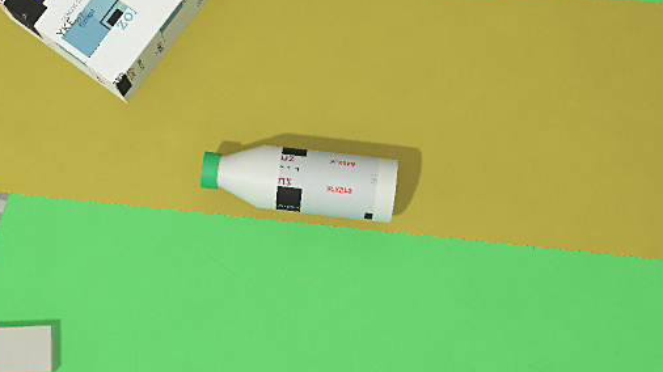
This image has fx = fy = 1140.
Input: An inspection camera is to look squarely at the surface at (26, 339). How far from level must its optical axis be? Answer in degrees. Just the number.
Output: 90
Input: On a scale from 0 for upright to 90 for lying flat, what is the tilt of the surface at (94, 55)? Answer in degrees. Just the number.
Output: 90
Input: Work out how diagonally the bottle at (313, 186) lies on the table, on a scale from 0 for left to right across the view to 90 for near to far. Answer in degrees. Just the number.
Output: 7
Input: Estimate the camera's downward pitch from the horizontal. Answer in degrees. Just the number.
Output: 80
